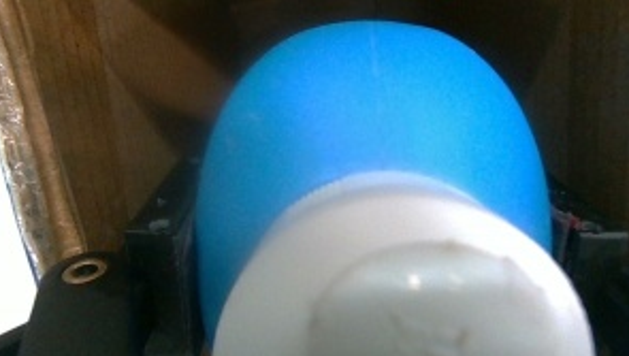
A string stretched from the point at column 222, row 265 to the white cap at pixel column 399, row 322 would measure 34 millimeters.
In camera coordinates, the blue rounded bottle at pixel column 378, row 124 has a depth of 69 millimeters.
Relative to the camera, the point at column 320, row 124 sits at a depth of 70 millimeters.
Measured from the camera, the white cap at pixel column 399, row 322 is 51 millimeters away.
